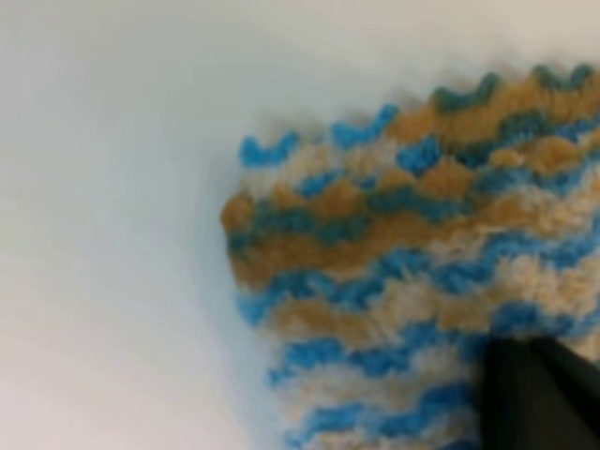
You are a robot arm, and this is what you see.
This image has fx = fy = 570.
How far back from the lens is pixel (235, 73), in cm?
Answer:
11.4cm
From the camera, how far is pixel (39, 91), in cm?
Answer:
11.0cm
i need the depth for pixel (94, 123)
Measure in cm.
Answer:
11.3cm
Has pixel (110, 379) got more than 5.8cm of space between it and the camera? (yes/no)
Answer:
Yes
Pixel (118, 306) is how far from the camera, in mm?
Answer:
119mm
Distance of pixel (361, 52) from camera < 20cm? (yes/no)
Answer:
Yes
